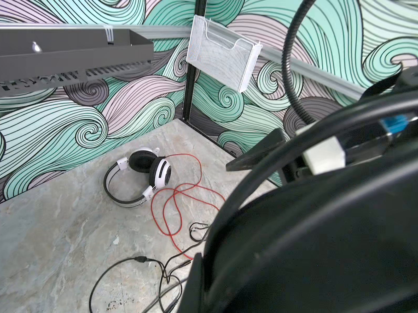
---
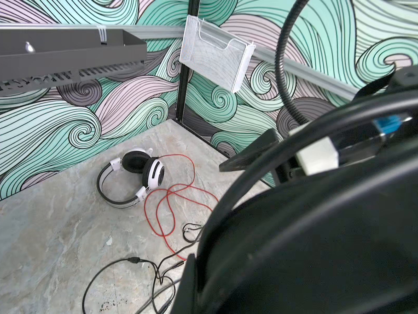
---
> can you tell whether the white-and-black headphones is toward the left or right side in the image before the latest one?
left
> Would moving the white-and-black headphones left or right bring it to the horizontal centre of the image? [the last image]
right
